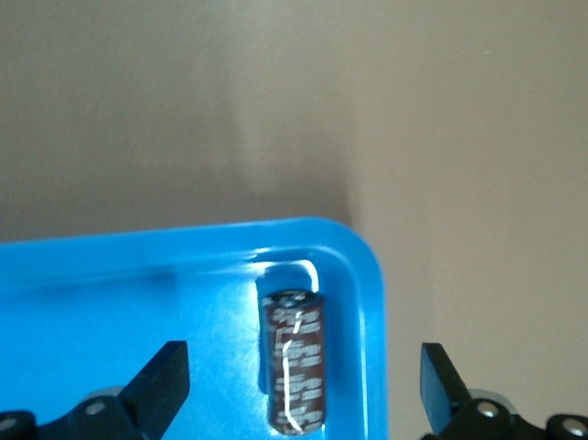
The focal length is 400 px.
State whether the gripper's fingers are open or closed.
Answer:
Open, spread apart
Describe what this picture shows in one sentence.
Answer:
A dark cylindrical component with pale printing lies in the corner of a shiny blue tray on a plain beige-grey surface, with two black gripper fingers at the bottom of the view.
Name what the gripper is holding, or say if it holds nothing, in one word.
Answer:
Nothing
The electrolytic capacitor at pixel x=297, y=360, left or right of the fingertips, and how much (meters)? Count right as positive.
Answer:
-0.004
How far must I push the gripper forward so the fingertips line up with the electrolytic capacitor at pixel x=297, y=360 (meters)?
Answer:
0.009
